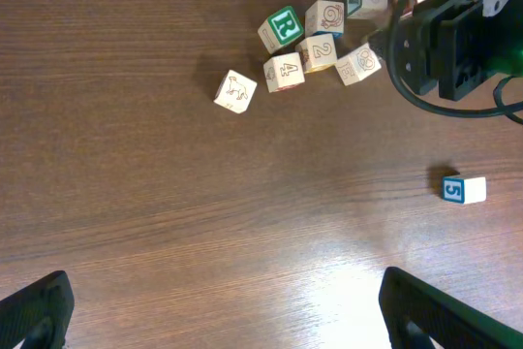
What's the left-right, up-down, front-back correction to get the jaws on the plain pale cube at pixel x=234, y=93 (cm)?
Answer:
Right 0.6 cm; up 0.9 cm; forward 23.6 cm
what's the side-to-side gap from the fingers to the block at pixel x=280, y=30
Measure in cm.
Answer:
Right 5.1 cm
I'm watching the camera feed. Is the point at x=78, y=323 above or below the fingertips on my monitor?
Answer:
Below
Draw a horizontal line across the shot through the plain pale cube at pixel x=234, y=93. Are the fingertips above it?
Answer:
No
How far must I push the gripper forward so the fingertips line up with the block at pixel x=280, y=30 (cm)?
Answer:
26.9 cm
